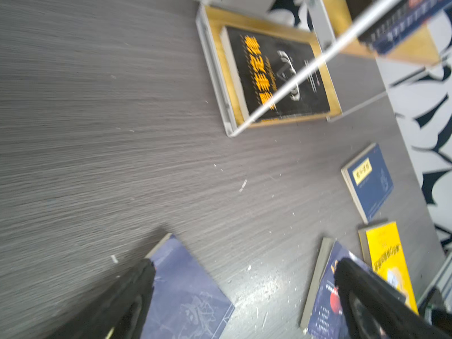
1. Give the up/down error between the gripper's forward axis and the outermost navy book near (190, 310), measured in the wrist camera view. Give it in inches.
Down: 6.2 inches.
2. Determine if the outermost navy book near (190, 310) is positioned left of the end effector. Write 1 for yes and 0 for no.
1
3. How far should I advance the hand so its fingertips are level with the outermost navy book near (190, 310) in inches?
2.6 inches.
